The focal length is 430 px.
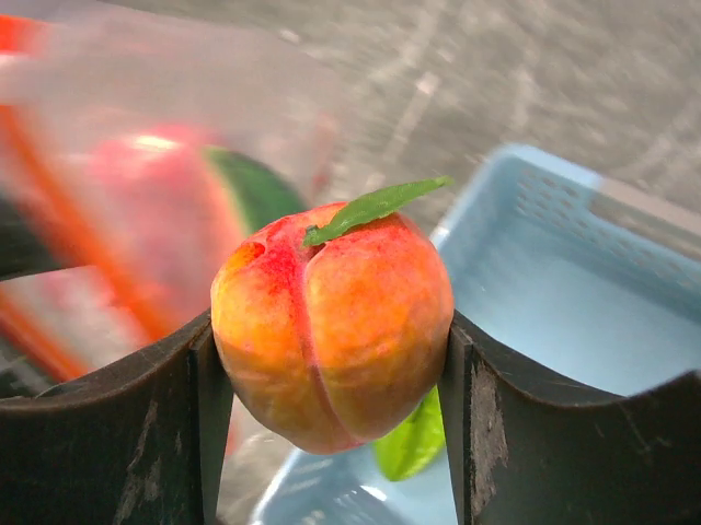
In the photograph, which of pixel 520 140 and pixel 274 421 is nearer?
pixel 274 421

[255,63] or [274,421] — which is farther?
[255,63]

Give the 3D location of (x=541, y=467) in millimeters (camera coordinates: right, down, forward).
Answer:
(28, 32, 66)

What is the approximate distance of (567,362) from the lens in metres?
0.303

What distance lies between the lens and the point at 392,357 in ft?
0.339

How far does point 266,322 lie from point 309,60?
1.400ft

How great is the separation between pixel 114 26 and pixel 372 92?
0.406 metres

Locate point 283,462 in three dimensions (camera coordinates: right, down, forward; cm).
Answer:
(-6.0, 16.1, 34.0)

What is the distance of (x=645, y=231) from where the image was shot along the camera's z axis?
259mm

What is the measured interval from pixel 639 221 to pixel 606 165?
0.344 feet

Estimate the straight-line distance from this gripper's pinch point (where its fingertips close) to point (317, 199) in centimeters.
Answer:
26.8

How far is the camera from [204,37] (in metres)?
0.518

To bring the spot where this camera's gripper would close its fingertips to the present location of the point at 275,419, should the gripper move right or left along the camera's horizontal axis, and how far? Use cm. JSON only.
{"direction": "left", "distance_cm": 1.8}

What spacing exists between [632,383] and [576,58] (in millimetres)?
274

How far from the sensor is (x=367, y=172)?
39.8 cm

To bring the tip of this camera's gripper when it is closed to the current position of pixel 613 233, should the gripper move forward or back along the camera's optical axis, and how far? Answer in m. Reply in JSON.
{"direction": "forward", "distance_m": 0.130}

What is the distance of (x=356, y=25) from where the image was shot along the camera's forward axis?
0.456 meters

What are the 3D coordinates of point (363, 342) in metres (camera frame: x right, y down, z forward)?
(0.001, 0.019, 0.101)

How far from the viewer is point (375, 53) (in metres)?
0.438

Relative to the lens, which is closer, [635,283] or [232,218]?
[232,218]

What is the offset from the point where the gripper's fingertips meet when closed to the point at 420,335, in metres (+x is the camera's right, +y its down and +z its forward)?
(0.018, 0.002, -0.042)

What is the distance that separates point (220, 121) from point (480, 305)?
33.7 centimetres

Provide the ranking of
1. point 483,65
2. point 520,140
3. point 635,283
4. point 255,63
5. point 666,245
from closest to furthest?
point 666,245 < point 635,283 < point 520,140 < point 483,65 < point 255,63

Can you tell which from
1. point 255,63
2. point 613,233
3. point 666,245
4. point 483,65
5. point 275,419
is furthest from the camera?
point 255,63

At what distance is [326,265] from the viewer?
0.106 meters

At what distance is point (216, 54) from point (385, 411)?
51.3cm

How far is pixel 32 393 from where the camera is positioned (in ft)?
1.416
